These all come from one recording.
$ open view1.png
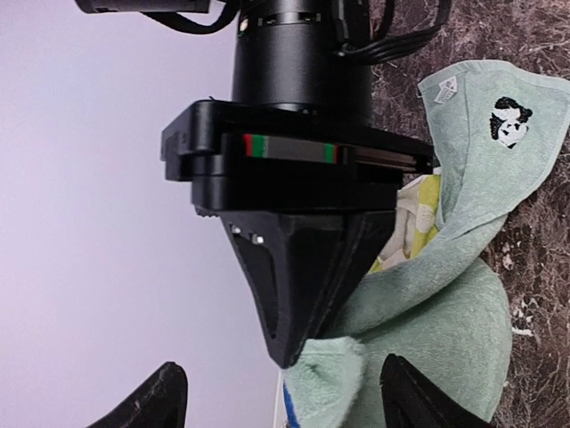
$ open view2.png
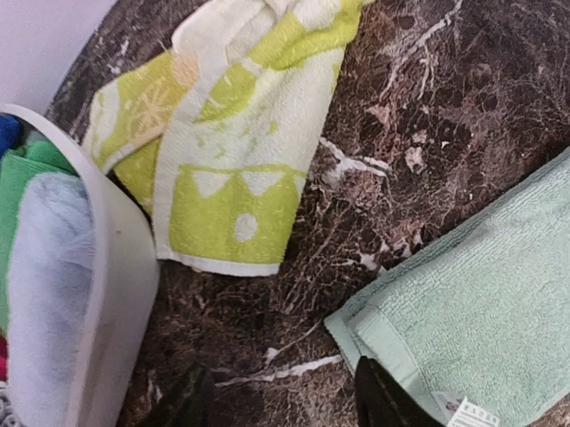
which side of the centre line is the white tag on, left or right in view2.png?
right
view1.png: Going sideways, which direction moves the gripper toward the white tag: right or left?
right
